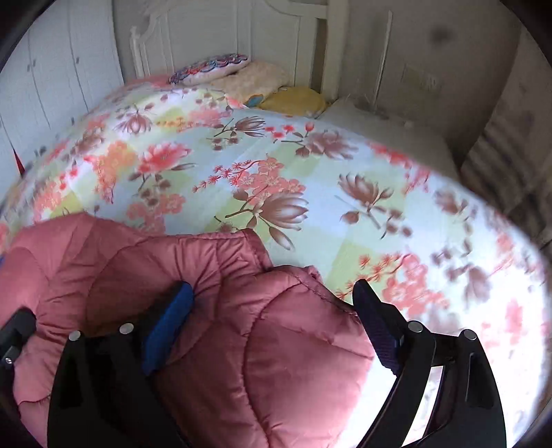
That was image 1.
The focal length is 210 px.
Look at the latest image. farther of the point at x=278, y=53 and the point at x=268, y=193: the point at x=278, y=53
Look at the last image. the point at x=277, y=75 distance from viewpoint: 79 cm
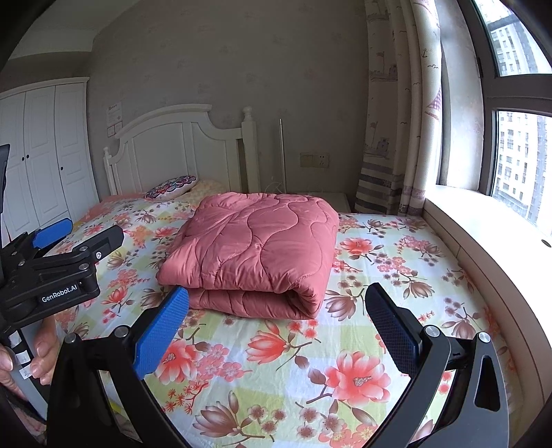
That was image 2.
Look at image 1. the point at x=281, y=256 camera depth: 18 cm
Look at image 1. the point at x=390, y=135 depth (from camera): 62 cm
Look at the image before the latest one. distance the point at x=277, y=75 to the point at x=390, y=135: 57 cm
